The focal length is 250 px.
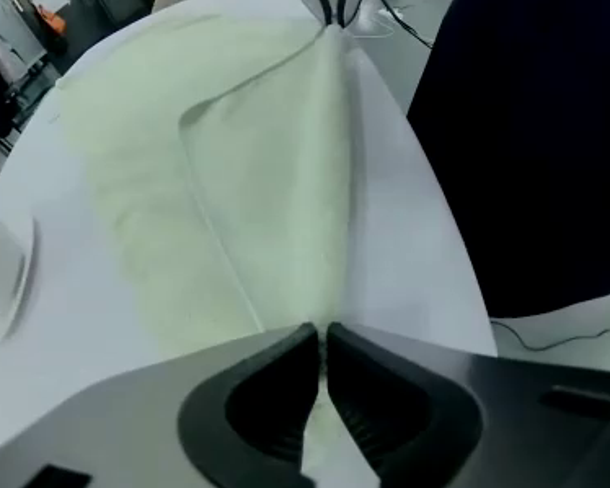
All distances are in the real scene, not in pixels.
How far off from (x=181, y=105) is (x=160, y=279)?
0.18m

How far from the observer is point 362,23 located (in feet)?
4.97

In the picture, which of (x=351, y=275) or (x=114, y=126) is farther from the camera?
(x=114, y=126)

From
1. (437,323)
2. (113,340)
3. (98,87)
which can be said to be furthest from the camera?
(98,87)

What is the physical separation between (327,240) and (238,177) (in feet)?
0.26

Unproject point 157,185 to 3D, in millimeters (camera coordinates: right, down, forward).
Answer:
(-123, -46, 183)

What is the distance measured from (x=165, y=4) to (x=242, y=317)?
1.00 meters

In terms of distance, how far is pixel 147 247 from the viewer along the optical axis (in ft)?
0.55

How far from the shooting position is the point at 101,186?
0.20 metres

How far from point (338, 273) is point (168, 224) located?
0.411 ft

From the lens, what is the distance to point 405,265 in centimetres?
13.6

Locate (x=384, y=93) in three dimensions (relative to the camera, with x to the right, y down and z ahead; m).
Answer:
(0.071, -0.133, 0.187)

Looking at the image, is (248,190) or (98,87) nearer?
(248,190)

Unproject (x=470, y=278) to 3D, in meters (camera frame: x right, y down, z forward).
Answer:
(0.095, 0.022, 0.127)

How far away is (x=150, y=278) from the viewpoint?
15.8cm

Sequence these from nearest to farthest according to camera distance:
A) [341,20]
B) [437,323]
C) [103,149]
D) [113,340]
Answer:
[437,323]
[113,340]
[341,20]
[103,149]

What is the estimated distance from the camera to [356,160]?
16.5cm

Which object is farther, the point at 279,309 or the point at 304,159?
the point at 304,159

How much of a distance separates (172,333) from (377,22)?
243.6 cm

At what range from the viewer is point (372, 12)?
159.7 cm

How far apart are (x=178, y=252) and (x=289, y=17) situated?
35.7 centimetres

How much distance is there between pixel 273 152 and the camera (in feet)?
0.57

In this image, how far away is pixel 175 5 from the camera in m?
0.42
